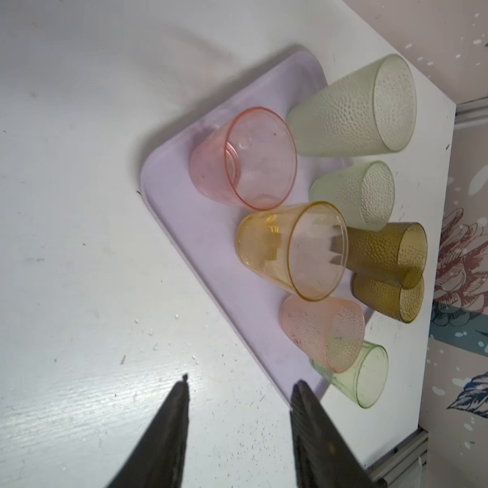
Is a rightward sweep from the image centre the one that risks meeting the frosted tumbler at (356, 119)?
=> yes
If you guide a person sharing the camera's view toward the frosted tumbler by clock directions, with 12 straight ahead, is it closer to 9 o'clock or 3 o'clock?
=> 3 o'clock
